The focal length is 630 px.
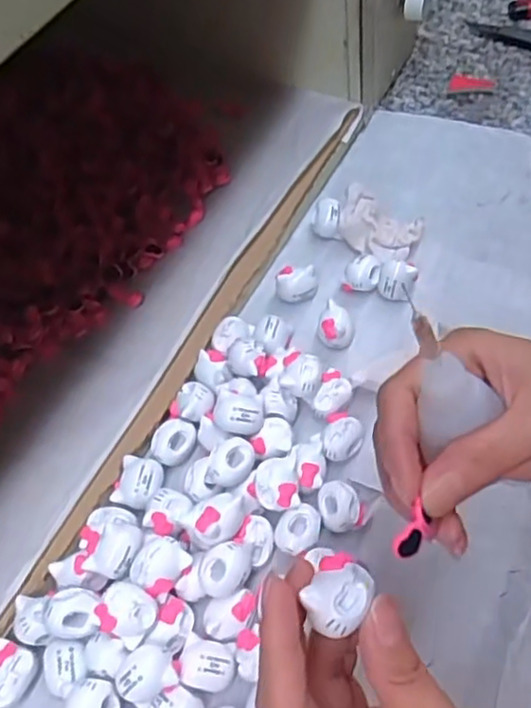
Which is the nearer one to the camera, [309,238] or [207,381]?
[207,381]

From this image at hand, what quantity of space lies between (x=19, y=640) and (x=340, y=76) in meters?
0.396

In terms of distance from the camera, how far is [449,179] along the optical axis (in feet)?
1.471

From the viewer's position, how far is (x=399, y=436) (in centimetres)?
21.0

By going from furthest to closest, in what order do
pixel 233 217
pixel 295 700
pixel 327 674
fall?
pixel 233 217 → pixel 327 674 → pixel 295 700

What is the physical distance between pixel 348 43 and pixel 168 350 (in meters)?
0.242

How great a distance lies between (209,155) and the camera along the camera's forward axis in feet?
1.471

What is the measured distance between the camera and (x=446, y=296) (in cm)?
39.0

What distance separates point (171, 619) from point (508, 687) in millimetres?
158

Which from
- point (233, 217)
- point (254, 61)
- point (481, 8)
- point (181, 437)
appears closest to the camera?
point (181, 437)

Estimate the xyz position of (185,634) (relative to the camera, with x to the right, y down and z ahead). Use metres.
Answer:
(-0.036, 0.129, 0.294)

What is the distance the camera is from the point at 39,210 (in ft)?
1.408

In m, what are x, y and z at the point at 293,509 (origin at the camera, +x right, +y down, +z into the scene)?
(0.015, 0.077, 0.309)

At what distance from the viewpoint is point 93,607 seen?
28.9 centimetres

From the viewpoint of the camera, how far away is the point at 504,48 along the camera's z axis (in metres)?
0.541

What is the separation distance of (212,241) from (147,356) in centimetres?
9.0

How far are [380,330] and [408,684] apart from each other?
0.236 m

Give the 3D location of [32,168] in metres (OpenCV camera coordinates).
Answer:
(-0.152, -0.124, 0.448)

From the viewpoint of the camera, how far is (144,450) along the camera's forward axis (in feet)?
1.148

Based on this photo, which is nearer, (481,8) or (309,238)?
(309,238)

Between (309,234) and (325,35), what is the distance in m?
0.137

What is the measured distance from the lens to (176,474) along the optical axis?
0.348 meters

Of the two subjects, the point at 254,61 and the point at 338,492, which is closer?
the point at 338,492
